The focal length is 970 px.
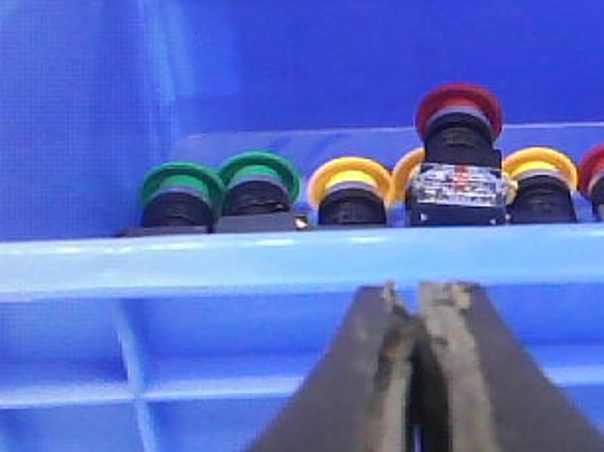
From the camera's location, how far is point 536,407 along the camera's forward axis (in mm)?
86

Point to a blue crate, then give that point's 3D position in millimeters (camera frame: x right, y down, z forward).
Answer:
(374, 258), at (13, 6, 169)

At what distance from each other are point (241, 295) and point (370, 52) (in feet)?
1.028

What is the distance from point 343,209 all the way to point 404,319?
0.300 m

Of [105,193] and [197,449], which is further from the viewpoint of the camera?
[105,193]

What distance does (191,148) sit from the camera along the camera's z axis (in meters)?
0.503

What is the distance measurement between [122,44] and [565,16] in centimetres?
20.6

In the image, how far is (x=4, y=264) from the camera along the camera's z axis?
0.577 feet

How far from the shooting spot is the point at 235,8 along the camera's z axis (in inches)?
18.20

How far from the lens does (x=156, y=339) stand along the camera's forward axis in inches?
7.21

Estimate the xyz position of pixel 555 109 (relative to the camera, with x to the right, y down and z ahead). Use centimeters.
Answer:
(12.9, -5.9, 48.1)

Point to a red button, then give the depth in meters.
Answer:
[461,113], 0.423 meters

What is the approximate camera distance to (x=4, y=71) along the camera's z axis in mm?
305

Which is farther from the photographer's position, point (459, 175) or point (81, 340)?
point (459, 175)

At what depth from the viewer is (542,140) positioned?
0.481 meters

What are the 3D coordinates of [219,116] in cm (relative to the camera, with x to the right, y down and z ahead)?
(-4.2, -5.6, 49.9)

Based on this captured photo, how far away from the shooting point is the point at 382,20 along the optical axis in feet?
1.504

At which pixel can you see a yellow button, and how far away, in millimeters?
[349, 171], 431 millimeters

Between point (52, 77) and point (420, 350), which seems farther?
point (52, 77)

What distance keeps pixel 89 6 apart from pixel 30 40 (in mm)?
67
